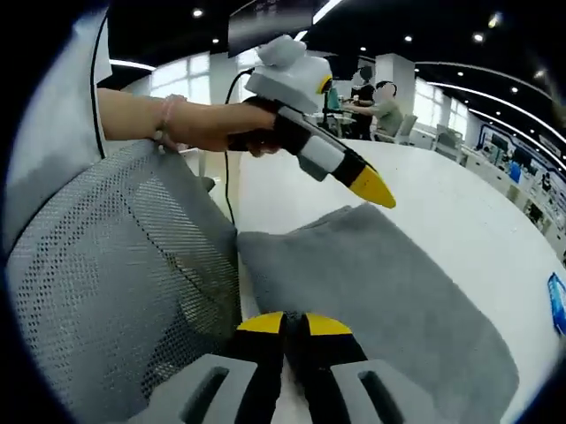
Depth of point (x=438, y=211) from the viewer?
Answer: Approximately 28.7cm
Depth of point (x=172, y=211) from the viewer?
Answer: Approximately 15.8cm
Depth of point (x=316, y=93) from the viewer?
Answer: Approximately 14.1cm
